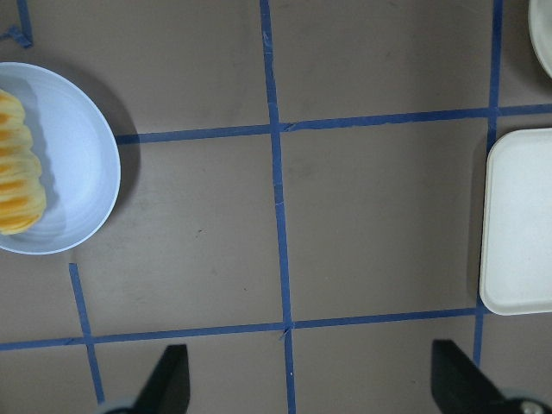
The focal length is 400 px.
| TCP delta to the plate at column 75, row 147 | left 0.231 meters, up 0.095 meters and forward 0.277 meters |
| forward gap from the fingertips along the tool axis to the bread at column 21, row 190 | 0.248 meters |
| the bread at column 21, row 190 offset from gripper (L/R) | left 0.274 meters |
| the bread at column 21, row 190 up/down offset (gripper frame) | up 0.050 meters |
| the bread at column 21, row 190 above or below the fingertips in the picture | above |
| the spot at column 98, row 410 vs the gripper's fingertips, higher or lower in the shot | lower |
